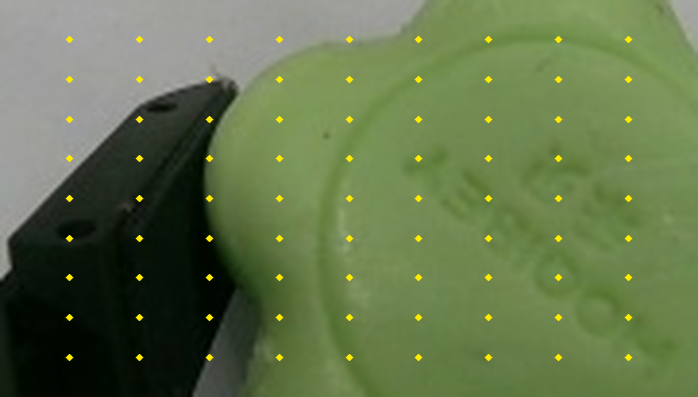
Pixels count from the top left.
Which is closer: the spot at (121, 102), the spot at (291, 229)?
spot at (291, 229)
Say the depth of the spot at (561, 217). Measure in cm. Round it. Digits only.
7
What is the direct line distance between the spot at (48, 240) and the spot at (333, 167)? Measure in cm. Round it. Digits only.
2
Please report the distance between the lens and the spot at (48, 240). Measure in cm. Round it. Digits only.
7
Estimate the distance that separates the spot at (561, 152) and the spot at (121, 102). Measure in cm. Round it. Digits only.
8
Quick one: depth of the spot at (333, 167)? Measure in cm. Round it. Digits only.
7
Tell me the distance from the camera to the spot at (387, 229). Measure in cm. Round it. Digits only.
7
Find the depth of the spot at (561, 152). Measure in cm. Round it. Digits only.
7
